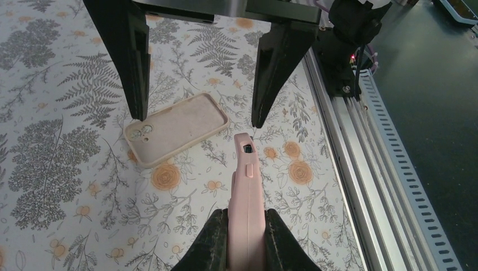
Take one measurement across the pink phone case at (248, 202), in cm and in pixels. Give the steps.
Real size ≈ 1.2 cm
Opposite edges: (229, 202), (263, 202)
Size in the image = 263 - 229 = 34 px
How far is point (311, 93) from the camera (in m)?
0.473
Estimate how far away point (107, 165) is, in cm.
33.5
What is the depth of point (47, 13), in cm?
45.0
